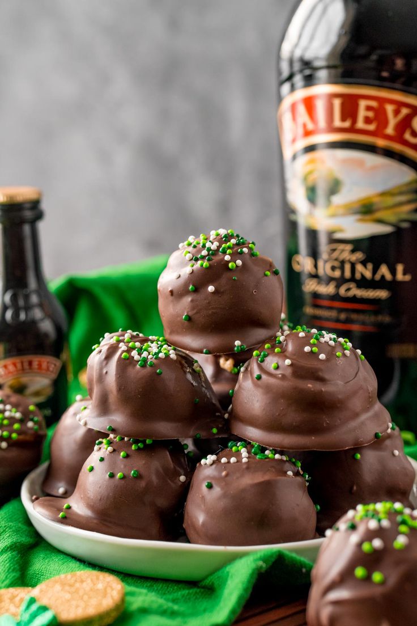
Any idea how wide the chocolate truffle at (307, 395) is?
~5.0 cm.
